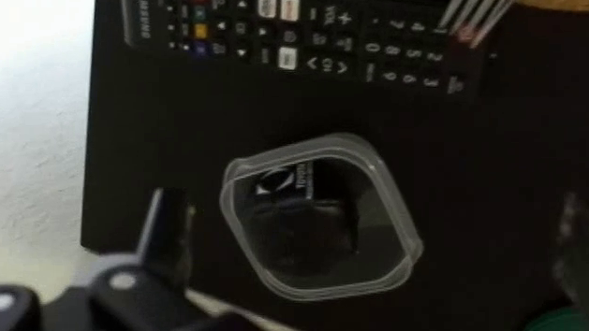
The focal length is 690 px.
From where the picture was taken, the spot at 346,132 is about 0.34 m away.
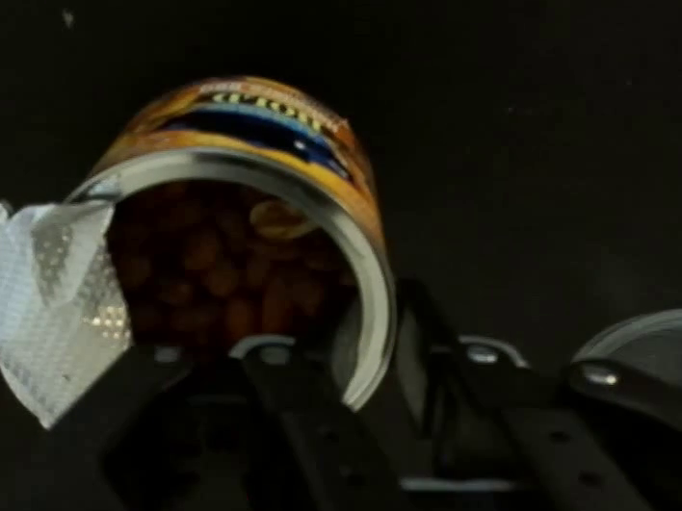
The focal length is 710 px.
From where the picture was taken, the spot at 574,114 is about 0.25 m away.
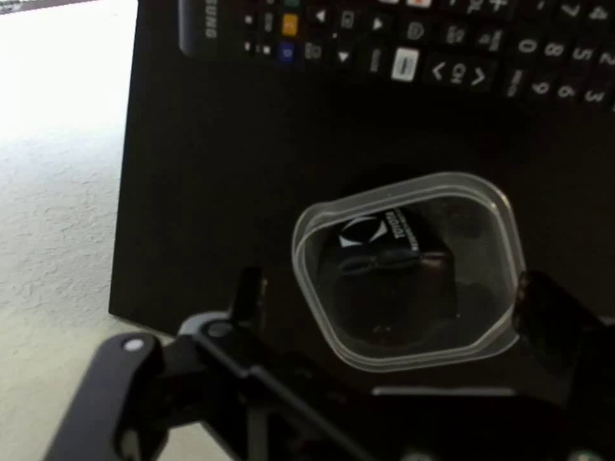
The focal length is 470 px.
From where the picture was taken, the spot at 162,235 is about 0.24 m away.
